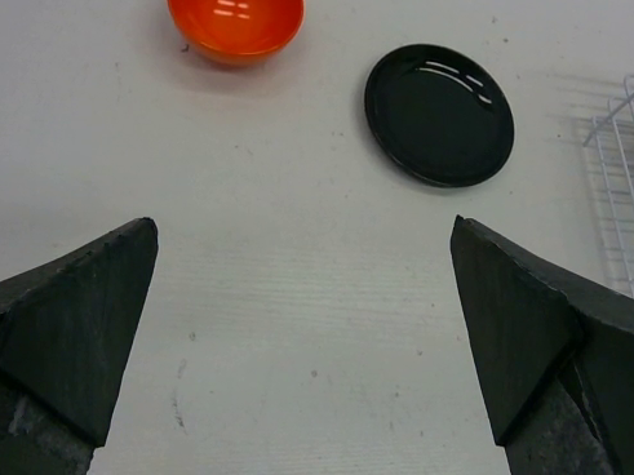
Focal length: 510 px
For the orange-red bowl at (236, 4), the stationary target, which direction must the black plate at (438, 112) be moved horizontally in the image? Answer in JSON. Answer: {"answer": "left"}
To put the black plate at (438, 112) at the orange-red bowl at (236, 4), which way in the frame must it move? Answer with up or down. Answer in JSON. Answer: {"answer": "up"}
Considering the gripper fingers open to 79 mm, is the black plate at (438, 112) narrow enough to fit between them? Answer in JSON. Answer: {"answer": false}
